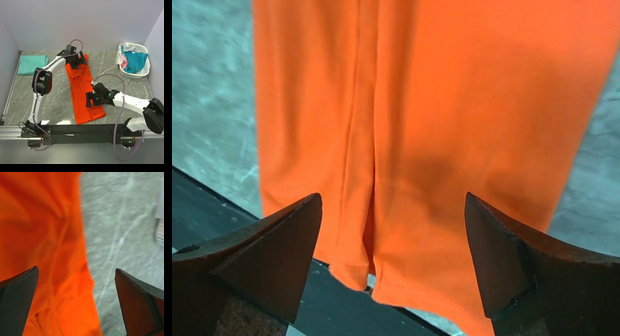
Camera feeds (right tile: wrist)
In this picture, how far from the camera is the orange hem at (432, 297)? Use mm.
198
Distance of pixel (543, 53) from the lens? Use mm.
132
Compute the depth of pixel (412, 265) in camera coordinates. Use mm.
199
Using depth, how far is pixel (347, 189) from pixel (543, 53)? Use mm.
143
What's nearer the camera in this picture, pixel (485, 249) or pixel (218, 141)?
pixel (485, 249)
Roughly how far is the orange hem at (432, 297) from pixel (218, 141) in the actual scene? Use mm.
226
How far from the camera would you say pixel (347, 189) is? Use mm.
196
